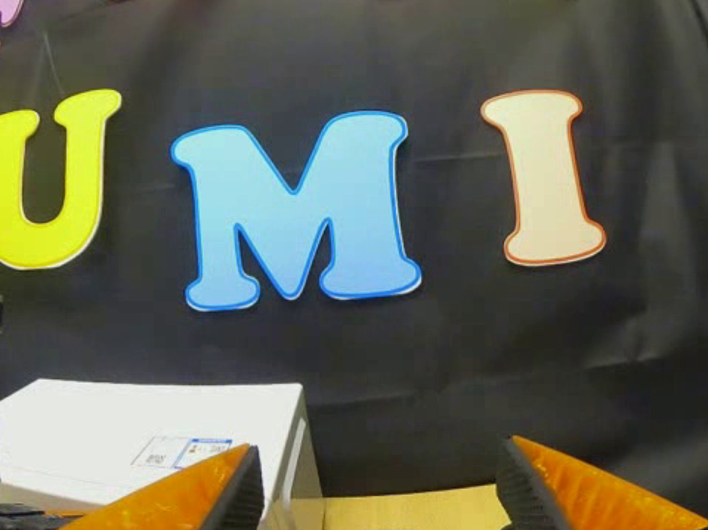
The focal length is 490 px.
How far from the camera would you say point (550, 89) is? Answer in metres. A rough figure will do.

0.67

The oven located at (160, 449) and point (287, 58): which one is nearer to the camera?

oven located at (160, 449)

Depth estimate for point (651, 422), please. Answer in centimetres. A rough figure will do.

65

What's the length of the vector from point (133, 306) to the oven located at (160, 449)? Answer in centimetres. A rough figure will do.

33

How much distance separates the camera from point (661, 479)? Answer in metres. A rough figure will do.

0.63

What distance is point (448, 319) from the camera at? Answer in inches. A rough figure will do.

27

